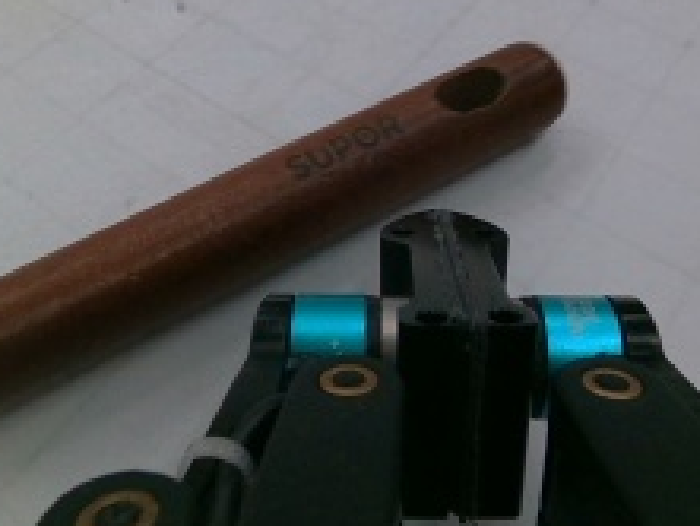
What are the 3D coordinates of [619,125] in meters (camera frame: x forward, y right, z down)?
(0.145, 0.058, -0.030)

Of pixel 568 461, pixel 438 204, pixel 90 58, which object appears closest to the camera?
pixel 568 461

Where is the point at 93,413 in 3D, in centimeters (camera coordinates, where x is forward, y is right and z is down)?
(11.4, -4.2, 2.4)

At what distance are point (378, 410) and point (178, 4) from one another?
0.433 feet

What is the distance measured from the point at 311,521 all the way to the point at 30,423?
0.08m

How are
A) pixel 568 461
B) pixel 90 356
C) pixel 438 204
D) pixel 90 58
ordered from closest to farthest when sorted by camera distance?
pixel 568 461, pixel 90 356, pixel 438 204, pixel 90 58

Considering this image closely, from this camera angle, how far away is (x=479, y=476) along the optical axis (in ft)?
0.26

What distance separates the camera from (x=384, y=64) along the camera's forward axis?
154 mm

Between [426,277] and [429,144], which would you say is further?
[429,144]

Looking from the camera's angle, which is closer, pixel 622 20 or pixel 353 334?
pixel 353 334

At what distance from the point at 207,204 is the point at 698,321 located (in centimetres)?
8.9

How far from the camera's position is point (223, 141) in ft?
0.47

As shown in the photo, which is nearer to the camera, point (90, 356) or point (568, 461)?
point (568, 461)

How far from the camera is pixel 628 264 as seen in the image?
0.418 feet

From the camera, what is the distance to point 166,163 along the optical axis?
0.14 metres

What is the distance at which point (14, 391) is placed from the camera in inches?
4.21

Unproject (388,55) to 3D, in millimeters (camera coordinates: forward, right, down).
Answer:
(156, 9, -48)

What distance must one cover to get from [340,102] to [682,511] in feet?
0.37

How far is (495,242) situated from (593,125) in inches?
2.51

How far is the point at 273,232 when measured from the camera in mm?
120

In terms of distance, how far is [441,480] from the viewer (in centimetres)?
8.1

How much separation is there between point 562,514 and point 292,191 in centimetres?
7.0

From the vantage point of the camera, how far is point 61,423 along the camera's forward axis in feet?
0.37
